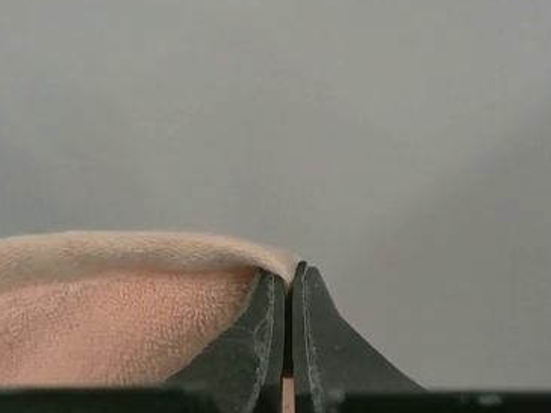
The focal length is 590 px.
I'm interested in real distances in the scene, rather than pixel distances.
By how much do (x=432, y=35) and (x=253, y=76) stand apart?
0.146 metres

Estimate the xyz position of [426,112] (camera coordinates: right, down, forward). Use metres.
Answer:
(0.125, -0.078, 0.485)

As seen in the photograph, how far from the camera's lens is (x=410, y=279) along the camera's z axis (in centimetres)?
59.0

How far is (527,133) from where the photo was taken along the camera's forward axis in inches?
19.03

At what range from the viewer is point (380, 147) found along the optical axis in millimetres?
510

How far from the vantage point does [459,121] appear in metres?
0.486

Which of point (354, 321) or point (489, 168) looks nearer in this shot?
point (489, 168)

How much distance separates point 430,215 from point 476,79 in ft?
0.446

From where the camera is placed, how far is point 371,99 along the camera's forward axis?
485mm

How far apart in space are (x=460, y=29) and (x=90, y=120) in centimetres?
32.5

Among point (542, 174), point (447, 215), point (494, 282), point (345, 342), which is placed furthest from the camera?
point (494, 282)

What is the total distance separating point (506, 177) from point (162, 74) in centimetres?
30.8

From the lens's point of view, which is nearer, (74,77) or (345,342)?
(345,342)

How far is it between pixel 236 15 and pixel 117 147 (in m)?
0.172

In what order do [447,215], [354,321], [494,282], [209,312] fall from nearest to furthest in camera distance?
[209,312] < [447,215] < [494,282] < [354,321]

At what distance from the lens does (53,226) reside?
24.14 inches

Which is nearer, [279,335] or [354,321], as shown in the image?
[279,335]

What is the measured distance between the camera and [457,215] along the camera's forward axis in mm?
539

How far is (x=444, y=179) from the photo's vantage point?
51.9 centimetres

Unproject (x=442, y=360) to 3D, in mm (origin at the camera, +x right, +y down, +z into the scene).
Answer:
(186, 171, 650)

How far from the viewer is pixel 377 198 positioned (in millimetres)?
540

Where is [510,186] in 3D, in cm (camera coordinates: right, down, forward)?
(20.8, -1.7, 51.3)

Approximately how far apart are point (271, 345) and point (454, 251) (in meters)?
0.499
